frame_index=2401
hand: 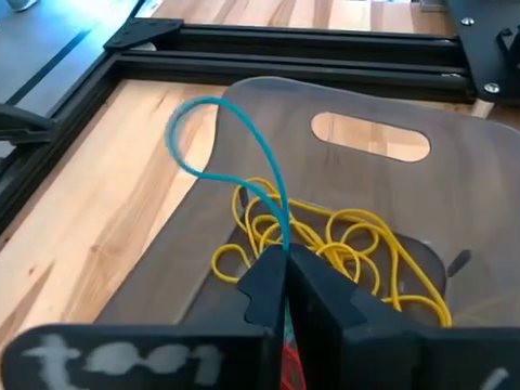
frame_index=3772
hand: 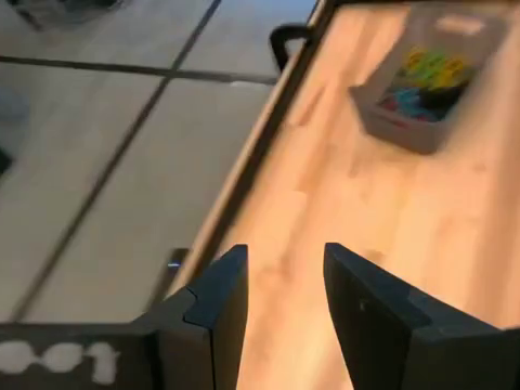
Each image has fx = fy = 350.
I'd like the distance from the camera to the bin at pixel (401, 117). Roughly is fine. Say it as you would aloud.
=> forty-five centimetres
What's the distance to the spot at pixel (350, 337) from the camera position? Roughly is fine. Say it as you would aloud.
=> eight centimetres
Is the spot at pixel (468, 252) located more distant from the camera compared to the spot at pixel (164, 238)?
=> no
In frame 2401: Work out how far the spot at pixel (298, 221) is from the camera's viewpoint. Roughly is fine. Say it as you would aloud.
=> twenty centimetres
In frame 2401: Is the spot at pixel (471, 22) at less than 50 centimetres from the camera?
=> yes
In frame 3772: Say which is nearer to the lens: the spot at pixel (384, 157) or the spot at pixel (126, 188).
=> the spot at pixel (384, 157)
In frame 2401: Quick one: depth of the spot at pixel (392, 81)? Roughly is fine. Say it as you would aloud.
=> twenty-eight centimetres
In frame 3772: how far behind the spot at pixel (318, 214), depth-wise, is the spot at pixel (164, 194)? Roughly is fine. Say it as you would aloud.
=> one hundred twenty-eight centimetres
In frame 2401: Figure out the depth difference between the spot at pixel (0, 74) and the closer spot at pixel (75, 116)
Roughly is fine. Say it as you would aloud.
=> one hundred seventy-one centimetres
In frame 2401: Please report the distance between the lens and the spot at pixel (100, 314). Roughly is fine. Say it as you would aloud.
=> eighteen centimetres
